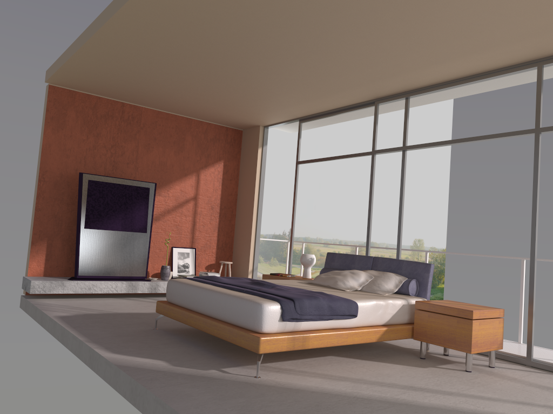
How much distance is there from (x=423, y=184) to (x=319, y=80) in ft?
67.8

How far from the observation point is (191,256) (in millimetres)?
8549

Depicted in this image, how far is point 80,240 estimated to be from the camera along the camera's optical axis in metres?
7.00

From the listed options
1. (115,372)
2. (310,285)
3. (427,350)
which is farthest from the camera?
(310,285)

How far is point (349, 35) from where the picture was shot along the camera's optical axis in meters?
4.77

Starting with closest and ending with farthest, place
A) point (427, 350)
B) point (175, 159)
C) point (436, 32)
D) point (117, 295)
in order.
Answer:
1. point (436, 32)
2. point (427, 350)
3. point (117, 295)
4. point (175, 159)

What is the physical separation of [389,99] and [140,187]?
403cm

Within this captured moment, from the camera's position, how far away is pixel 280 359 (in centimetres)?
430

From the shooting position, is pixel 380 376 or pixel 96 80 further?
pixel 96 80

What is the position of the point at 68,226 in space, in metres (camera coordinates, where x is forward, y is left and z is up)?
(7.33, 3.19, -0.30)

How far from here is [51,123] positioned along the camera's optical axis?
7.20 metres

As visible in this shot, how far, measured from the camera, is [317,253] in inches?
1002

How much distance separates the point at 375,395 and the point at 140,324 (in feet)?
9.82

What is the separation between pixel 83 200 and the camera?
707 centimetres

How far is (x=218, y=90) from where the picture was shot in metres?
6.91

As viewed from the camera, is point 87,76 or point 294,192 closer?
point 87,76

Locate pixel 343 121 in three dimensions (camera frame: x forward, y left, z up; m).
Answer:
(8.08, -1.13, 1.45)

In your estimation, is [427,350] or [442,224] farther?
[442,224]

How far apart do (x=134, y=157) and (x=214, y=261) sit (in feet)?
7.78

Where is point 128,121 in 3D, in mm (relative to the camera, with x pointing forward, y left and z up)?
(7914, 2450, 1423)

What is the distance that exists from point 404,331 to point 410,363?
33 centimetres

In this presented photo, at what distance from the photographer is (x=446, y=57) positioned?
5135mm

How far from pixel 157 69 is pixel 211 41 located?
4.35ft
